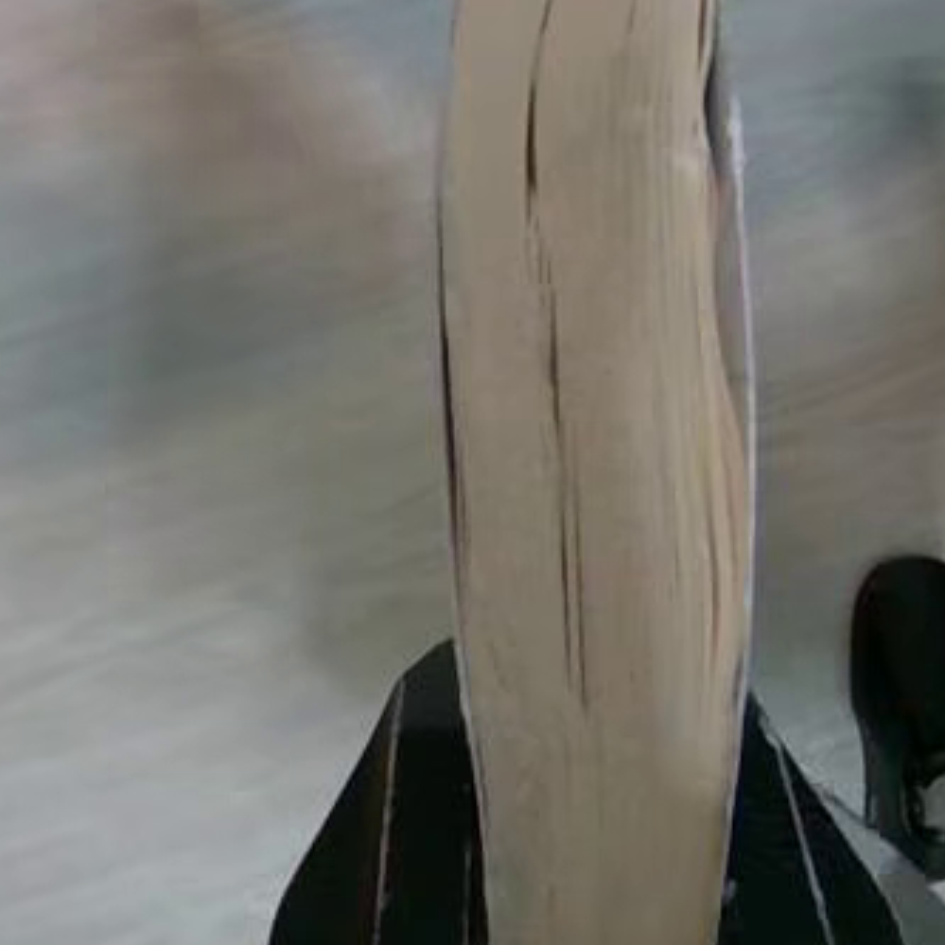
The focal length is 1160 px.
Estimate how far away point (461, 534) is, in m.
0.069
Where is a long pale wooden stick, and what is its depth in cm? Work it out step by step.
Position in the image: (588, 200)
Edges: (458, 560), (747, 550)
Apparent size = √((747 - 458)² + (560 - 550)²) = 289 px
Real size ≈ 1.7 cm
Depth = focal length × real size / apparent size = 1160 × 1.7 / 289 = 6.8 cm
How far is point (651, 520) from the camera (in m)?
0.066
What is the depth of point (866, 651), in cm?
64.2
